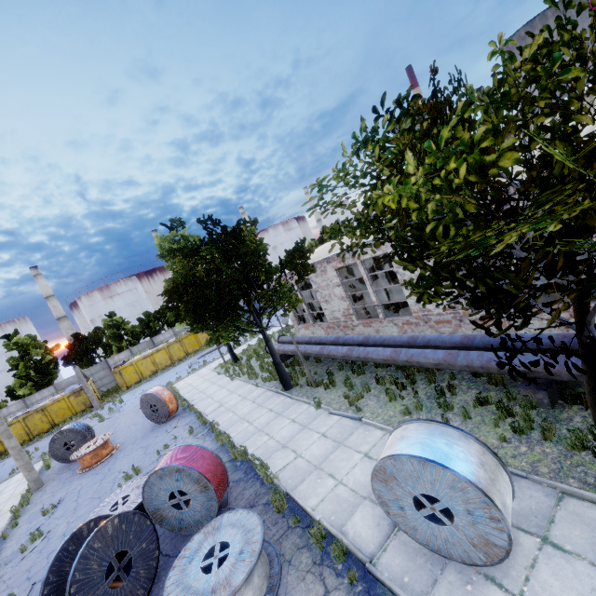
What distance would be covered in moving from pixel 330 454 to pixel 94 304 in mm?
71202

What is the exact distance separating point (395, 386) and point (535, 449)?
448 cm

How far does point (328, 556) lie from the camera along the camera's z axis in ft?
19.4

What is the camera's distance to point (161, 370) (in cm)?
3422

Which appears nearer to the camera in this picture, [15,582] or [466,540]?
[466,540]

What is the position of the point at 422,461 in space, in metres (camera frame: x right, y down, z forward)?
(1.89, 2.48, 4.53)

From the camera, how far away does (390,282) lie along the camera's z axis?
1076 inches

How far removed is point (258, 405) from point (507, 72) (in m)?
14.0

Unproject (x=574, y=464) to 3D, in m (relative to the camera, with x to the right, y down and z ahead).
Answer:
(5.17, 3.11, 5.58)

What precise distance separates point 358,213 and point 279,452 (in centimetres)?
840

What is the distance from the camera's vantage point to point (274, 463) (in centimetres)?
935

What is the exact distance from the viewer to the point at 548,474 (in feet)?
18.4

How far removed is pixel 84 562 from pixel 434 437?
726 cm

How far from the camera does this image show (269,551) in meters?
6.48

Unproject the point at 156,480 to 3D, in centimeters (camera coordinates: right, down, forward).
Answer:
(-371, 481, 784)

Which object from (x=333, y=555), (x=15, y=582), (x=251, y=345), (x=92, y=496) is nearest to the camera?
(x=333, y=555)

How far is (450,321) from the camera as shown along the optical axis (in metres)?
11.9

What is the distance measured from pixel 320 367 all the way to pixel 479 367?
8505mm

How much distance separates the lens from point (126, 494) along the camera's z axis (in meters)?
9.76

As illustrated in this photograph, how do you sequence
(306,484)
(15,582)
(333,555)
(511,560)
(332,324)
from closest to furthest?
(511,560) → (333,555) → (306,484) → (15,582) → (332,324)

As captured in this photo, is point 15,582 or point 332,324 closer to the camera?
point 15,582

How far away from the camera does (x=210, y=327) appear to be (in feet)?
38.1

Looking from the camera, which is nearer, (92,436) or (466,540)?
(466,540)
